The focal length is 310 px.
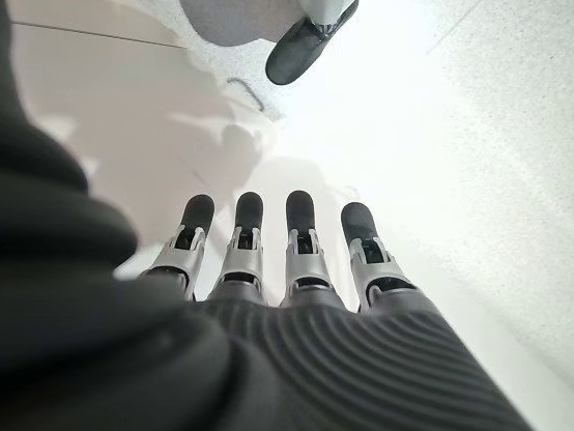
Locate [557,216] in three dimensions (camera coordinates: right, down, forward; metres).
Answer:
(0.527, 0.000, 0.668)

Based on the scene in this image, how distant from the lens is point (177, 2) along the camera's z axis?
1.587 feet

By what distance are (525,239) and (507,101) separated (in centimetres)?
29.1

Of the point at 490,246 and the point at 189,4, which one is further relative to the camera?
the point at 490,246

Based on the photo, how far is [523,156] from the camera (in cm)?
61.9

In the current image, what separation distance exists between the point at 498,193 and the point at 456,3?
35.1cm

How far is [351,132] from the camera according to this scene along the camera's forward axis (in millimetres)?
601

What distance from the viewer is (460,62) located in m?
0.553

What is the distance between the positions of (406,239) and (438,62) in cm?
34.1

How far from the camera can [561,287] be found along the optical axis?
73.4cm

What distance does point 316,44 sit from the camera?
1.665ft

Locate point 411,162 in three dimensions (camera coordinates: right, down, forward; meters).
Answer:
(0.236, -0.103, 0.625)

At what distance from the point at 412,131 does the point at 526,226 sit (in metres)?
0.313

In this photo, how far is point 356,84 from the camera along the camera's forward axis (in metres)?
0.565

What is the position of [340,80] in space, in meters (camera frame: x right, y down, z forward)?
(0.093, -0.241, 0.562)

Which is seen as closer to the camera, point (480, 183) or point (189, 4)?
point (189, 4)

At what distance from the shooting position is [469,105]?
58.2 cm

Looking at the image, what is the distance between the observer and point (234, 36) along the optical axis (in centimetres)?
51.9

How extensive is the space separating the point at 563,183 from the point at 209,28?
71.0 cm

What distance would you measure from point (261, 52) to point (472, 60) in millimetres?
355
